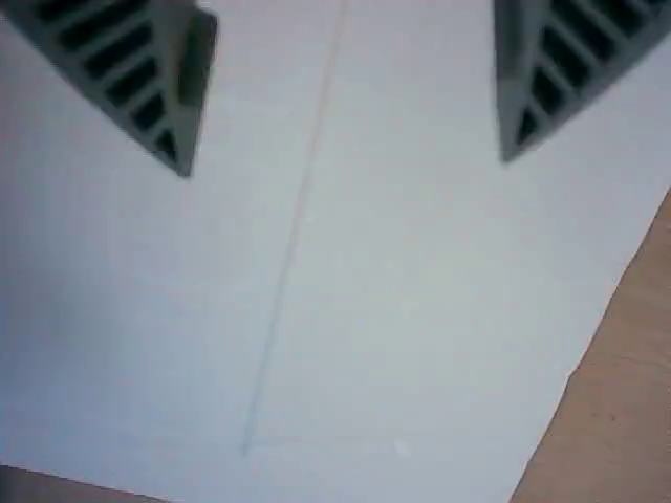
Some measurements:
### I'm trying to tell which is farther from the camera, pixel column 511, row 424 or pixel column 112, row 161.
Farther: pixel column 511, row 424

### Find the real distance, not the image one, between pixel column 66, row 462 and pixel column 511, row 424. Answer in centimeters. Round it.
Around 31 cm, point to point.

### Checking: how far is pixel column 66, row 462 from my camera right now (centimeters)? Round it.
The camera is 32 cm from pixel column 66, row 462.

